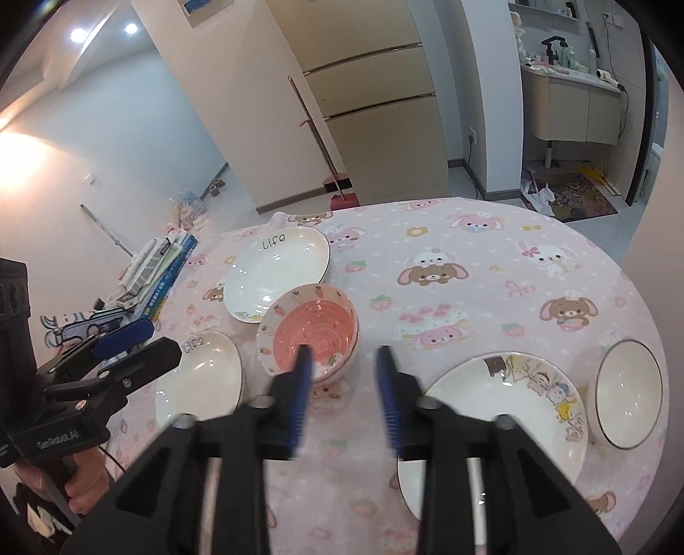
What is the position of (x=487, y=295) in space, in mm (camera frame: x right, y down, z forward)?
(189, 13, 302)

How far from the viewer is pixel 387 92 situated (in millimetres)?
878

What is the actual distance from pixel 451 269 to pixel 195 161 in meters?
3.546

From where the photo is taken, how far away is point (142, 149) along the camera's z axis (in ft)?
6.431

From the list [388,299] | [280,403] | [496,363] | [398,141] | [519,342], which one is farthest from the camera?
[398,141]

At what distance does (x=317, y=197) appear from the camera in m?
1.895

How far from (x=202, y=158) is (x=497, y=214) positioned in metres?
3.648

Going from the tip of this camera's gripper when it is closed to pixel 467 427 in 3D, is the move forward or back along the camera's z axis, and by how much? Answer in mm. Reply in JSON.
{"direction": "back", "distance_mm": 65}

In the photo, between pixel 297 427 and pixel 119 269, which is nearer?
pixel 297 427

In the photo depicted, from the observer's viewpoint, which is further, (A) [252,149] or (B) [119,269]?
(B) [119,269]

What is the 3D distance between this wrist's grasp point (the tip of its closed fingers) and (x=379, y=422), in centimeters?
17.7

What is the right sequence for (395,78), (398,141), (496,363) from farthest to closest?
(398,141)
(395,78)
(496,363)

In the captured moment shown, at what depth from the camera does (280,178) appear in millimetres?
1807

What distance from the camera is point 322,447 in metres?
0.257

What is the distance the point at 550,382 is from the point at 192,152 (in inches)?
148.06

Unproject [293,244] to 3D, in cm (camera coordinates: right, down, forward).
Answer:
(-8.7, -7.6, 47.7)

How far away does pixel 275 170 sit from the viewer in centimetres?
175.2

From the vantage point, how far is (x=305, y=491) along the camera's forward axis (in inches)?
9.00

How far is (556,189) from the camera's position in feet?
3.952

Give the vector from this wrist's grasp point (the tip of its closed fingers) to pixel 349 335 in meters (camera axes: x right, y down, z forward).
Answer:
(0.009, 0.022, 0.173)

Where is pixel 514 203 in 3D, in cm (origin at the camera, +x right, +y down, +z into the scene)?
(104.2, -49.0, 127.4)

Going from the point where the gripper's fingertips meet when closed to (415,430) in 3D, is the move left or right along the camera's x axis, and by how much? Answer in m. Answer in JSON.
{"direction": "right", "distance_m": 0.021}

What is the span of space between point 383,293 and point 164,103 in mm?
3647

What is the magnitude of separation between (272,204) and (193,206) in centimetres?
124.2

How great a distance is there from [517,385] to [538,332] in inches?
3.01

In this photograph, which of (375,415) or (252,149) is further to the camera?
(252,149)

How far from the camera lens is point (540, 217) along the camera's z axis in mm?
339
